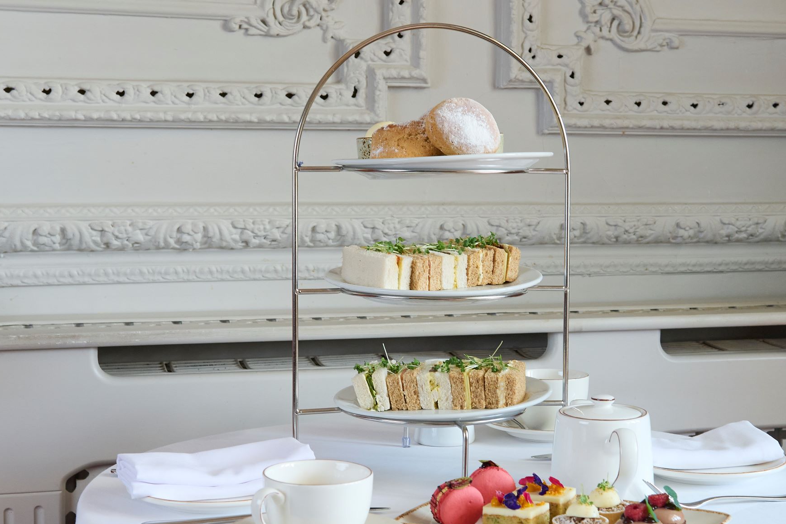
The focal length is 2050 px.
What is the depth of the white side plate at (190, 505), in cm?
185.2
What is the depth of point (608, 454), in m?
1.844
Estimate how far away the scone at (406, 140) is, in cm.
202.4
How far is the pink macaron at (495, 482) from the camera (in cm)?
184.0
